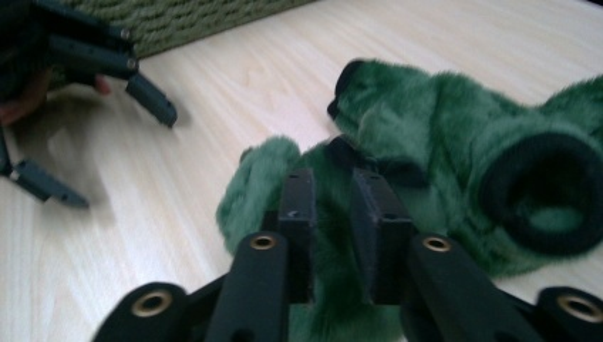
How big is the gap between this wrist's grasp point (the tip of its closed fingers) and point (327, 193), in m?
0.006

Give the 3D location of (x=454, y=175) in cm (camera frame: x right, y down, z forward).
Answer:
(7.8, 0.2, 15.6)

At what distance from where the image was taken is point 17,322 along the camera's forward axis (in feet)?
0.524

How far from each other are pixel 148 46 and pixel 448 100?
0.264m

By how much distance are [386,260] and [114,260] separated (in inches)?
6.55

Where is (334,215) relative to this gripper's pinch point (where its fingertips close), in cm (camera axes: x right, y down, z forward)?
(0.4, 0.8, 0.1)

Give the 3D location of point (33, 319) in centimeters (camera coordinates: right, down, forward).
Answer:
(-13.9, 7.7, 16.0)

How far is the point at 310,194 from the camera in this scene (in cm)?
8.7

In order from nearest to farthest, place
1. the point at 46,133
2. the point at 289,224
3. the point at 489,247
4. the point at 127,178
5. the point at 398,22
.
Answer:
the point at 289,224 < the point at 489,247 < the point at 127,178 < the point at 46,133 < the point at 398,22

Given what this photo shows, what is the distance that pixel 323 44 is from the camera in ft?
0.980

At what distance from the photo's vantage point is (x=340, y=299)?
0.098 m

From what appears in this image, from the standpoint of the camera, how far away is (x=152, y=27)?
0.279m

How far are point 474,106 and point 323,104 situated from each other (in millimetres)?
112

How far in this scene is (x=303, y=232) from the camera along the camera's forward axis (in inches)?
2.97

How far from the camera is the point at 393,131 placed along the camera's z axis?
0.544ft

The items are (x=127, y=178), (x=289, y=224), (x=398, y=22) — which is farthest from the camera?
(x=398, y=22)

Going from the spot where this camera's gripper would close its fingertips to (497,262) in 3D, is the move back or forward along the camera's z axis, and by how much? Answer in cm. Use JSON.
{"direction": "forward", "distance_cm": 3.2}

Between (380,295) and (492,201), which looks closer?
(380,295)

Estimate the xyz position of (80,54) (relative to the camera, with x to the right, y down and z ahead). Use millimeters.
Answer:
(-140, -74, 195)

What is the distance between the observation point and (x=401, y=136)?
165 millimetres

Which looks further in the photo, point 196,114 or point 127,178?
point 196,114

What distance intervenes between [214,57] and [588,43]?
0.349 meters

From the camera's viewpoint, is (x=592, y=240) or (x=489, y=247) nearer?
(x=592, y=240)

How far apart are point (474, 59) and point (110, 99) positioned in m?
0.323

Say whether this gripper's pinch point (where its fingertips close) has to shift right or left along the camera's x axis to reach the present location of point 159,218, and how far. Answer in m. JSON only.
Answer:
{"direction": "left", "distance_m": 0.097}

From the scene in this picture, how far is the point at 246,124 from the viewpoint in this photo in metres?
0.238

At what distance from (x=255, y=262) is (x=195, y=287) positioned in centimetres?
12.1
